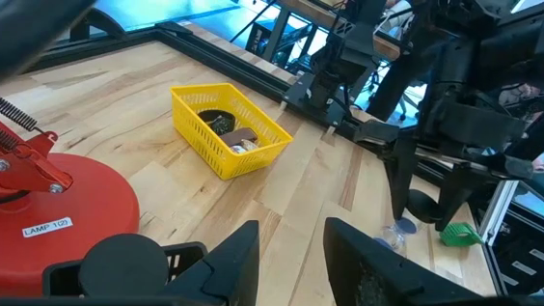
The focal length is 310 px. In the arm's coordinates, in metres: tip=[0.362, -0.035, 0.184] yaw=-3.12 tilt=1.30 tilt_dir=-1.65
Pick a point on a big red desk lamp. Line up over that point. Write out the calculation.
Big red desk lamp: at (47, 207)
Where the gripper would land: below the picture
Gap right in the picture ≈ -0.149 m
Gap up in the picture ≈ 0.119 m
Picture right, in the arm's axes = (cos(yaw), sin(yaw)) = (cos(-3.12), sin(-3.12)) = (-1.000, -0.022)
Picture up, in the arm's axes = (-sin(yaw), cos(yaw)) = (0.022, -1.000)
Move = gap right · picture right + gap up · picture up = -0.149 · (-1.000, -0.022) + 0.119 · (0.022, -1.000) = (0.152, -0.116) m
Target = tip + move = (0.362, -0.035) + (0.152, -0.116) = (0.514, -0.151) m
Distance to move = √(0.152² + (-0.116)²) = 0.191 m
Lined up before the move (within 0.02 m)? 0.191 ≥ 0.02, so no
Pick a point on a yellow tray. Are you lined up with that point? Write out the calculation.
Yellow tray: at (231, 130)
Where the gripper would land: below the picture
Gap right in the picture ≈ -0.008 m
Gap up in the picture ≈ 0.348 m
Picture right, in the arm's axes = (cos(yaw), sin(yaw)) = (cos(-3.12), sin(-3.12)) = (-1.000, -0.022)
Picture up, in the arm's axes = (-sin(yaw), cos(yaw)) = (0.022, -1.000)
Move = gap right · picture right + gap up · picture up = -0.008 · (-1.000, -0.022) + 0.348 · (0.022, -1.000) = (0.016, -0.348) m
Target = tip + move = (0.362, -0.035) + (0.016, -0.348) = (0.378, -0.383) m
Distance to move = √(0.016² + (-0.348)²) = 0.348 m
Lined up (within 0.02 m)? 0.348 ≥ 0.02, so no
